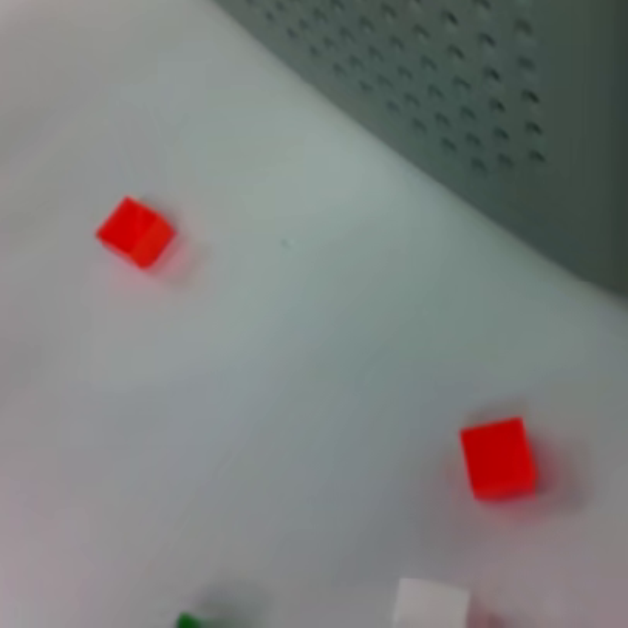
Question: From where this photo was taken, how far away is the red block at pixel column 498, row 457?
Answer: 227mm.

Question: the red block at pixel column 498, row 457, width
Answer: 17mm.

